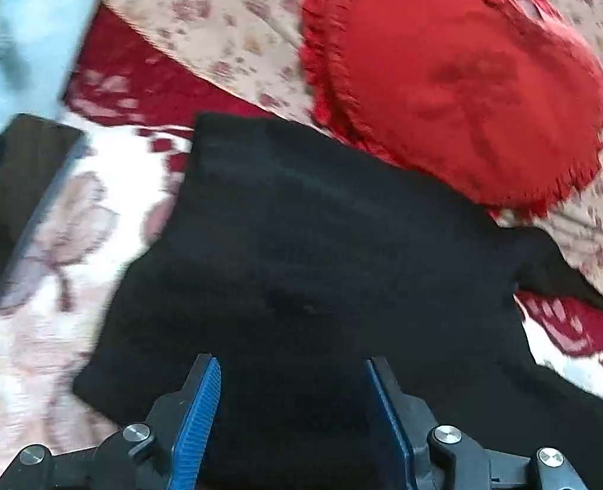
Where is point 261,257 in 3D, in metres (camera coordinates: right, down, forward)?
(-0.023, 0.007, 0.210)

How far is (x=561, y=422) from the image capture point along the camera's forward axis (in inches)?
8.07

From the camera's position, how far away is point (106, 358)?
0.508ft

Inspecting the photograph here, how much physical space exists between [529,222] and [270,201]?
0.46 m

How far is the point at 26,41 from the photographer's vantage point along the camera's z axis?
0.21m

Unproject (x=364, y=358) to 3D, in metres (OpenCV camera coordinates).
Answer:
(0.035, 0.061, 0.190)

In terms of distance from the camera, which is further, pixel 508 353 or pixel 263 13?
pixel 263 13

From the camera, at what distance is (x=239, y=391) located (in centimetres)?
16.1

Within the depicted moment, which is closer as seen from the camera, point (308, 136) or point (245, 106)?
point (308, 136)

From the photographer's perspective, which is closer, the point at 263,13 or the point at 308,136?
the point at 308,136

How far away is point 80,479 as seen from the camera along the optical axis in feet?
0.19

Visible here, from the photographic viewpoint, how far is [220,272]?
19.5 cm

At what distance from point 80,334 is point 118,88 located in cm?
26.3

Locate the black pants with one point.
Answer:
(324, 295)

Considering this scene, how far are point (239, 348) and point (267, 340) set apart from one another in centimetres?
1.6

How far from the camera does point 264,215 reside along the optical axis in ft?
0.75

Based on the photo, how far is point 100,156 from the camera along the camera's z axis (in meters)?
0.24

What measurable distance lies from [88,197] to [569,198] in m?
0.62
